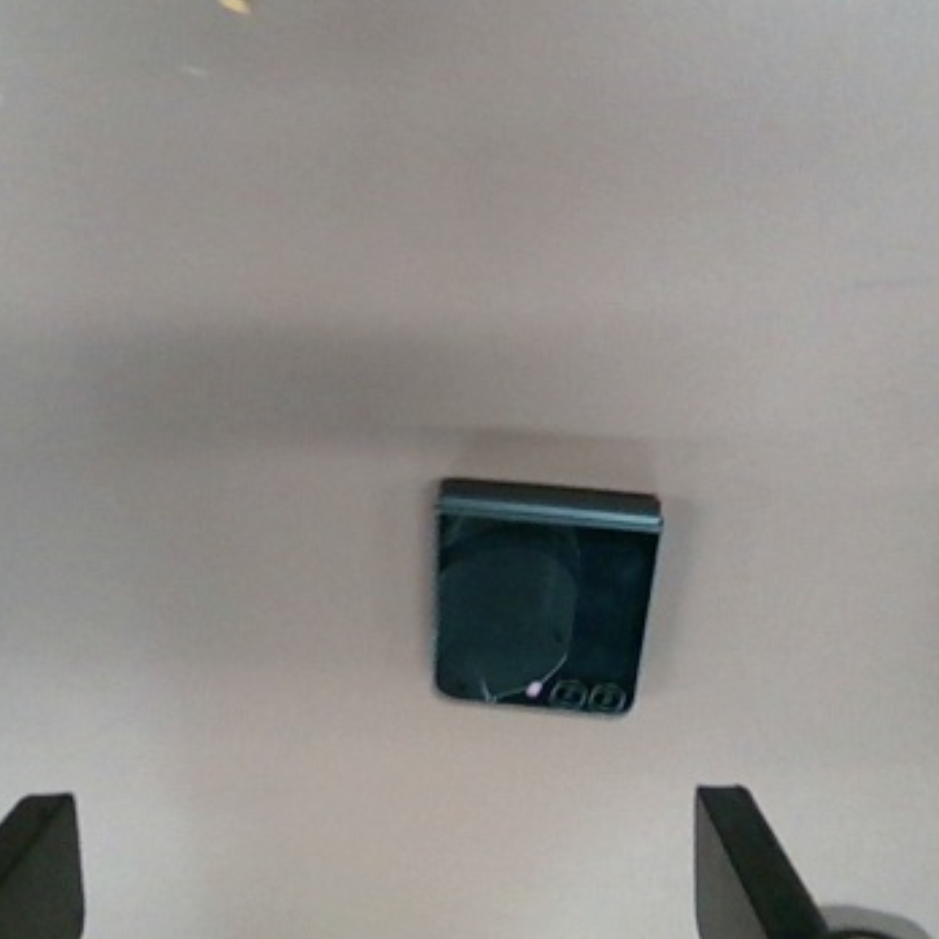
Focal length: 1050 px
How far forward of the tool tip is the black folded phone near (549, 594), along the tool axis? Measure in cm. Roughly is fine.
approximately 18 cm

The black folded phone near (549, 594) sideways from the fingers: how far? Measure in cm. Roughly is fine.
right 4 cm

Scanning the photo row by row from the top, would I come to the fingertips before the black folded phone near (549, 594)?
no

